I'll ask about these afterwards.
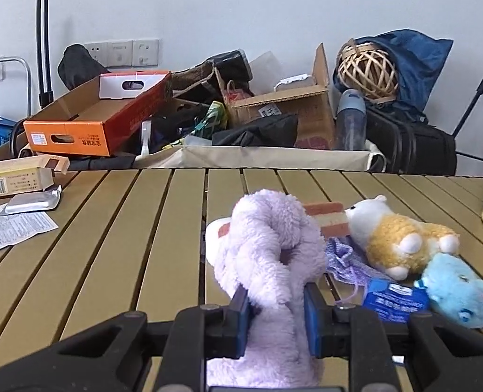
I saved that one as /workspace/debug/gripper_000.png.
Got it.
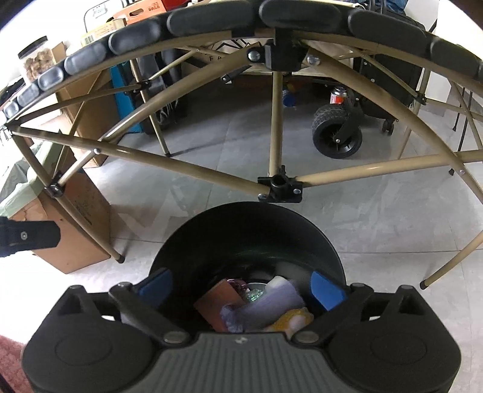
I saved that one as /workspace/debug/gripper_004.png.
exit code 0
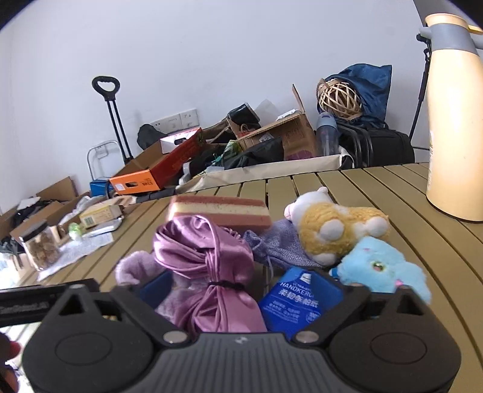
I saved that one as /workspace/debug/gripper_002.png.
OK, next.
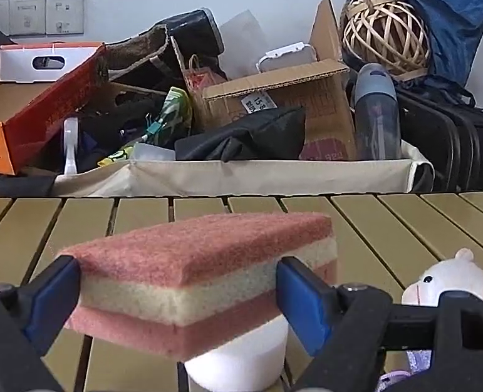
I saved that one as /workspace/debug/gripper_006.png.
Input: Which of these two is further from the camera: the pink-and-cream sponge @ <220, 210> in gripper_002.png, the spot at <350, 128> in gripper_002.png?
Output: spot at <350, 128> in gripper_002.png
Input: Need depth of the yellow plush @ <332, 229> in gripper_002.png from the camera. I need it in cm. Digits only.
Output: 20.1
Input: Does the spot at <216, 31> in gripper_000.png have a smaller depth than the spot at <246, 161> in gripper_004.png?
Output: No.
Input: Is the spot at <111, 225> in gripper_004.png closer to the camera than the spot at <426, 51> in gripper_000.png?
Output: Yes.
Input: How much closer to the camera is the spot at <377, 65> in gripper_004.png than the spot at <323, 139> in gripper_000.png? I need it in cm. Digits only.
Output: 38.9
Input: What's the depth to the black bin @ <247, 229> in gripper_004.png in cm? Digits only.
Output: 32.1
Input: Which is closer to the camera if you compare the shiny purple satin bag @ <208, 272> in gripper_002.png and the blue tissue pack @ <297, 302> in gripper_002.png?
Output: shiny purple satin bag
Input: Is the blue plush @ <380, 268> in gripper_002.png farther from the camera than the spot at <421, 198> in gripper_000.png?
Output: No.
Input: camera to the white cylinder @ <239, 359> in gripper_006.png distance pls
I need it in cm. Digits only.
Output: 24.5
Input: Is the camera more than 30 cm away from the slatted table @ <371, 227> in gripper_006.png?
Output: Yes.
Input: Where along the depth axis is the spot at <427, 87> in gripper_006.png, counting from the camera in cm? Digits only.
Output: 92.4
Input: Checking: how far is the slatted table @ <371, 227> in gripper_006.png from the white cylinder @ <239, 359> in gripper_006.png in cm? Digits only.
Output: 27.2
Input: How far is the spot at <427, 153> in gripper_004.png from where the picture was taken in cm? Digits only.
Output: 71.1
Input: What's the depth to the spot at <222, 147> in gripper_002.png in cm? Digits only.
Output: 70.9
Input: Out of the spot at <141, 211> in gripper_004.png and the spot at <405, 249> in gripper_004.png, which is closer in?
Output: spot at <405, 249> in gripper_004.png
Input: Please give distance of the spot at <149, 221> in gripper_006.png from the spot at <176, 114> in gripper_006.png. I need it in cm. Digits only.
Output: 26.0
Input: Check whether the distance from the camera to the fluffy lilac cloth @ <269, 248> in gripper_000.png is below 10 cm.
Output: No.
